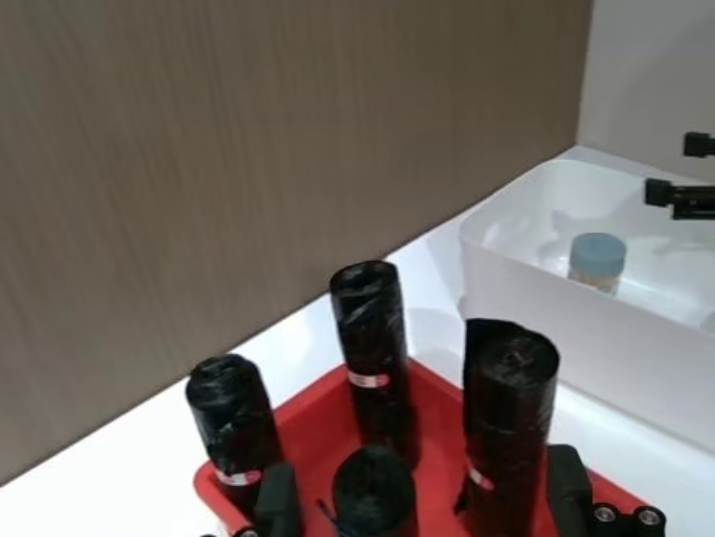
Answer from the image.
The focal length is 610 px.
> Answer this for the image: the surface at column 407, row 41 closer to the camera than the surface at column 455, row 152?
yep
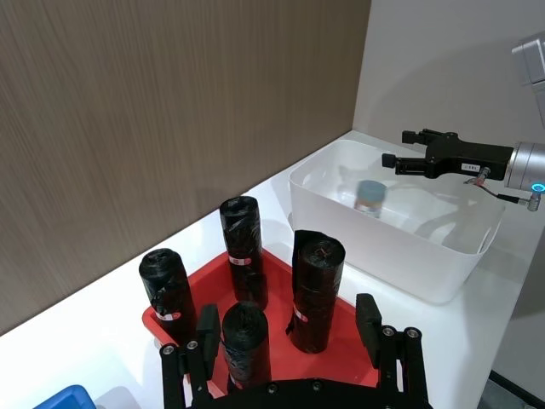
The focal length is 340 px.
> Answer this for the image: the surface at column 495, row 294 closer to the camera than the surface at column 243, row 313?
nope
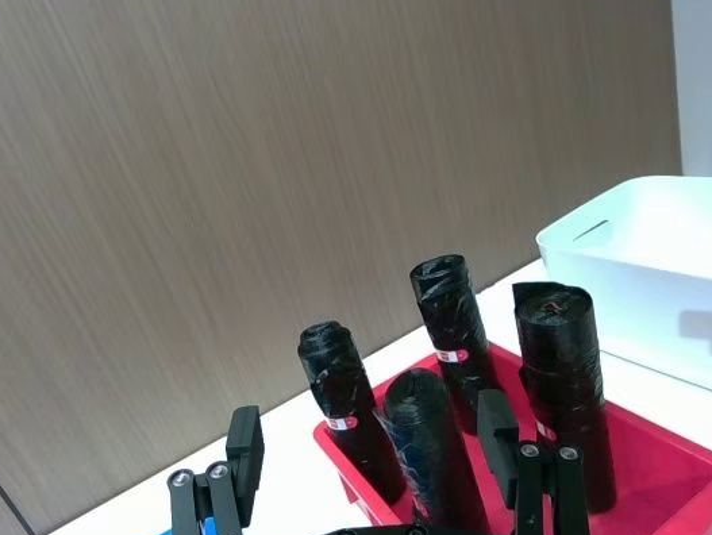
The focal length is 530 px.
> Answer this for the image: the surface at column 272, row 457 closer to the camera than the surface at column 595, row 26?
yep
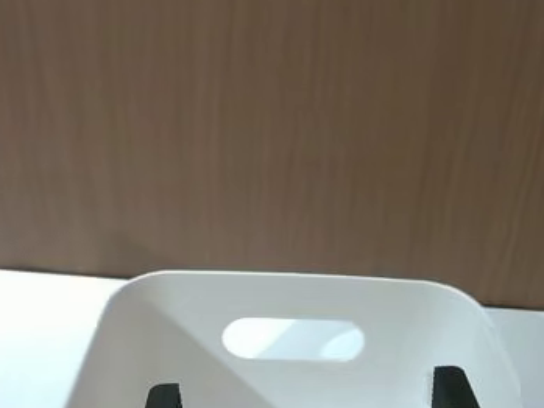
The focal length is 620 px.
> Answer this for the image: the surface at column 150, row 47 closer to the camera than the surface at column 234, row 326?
nope
